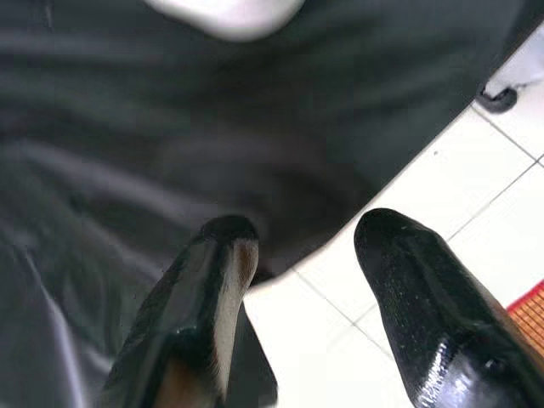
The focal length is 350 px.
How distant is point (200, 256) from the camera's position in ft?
0.23

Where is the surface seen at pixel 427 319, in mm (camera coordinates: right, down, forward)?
(27, 21, 61)

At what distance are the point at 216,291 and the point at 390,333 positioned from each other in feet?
0.13

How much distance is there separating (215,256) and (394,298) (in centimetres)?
3.8

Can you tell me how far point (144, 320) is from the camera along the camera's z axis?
2.39 inches

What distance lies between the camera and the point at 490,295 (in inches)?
2.77

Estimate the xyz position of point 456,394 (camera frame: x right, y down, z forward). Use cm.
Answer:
(2.9, 3.2, 5.5)

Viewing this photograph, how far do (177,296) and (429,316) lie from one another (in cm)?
4.5

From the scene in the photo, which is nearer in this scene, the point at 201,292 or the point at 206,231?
the point at 201,292

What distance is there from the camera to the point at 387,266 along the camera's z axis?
7.4 cm

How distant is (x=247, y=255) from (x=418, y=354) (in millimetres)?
47

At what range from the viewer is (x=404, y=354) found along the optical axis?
0.230ft

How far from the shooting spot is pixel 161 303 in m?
0.06

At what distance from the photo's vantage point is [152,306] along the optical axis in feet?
0.20

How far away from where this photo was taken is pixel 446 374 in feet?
0.18

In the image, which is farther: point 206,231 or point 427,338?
point 206,231

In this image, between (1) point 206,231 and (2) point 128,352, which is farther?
(1) point 206,231
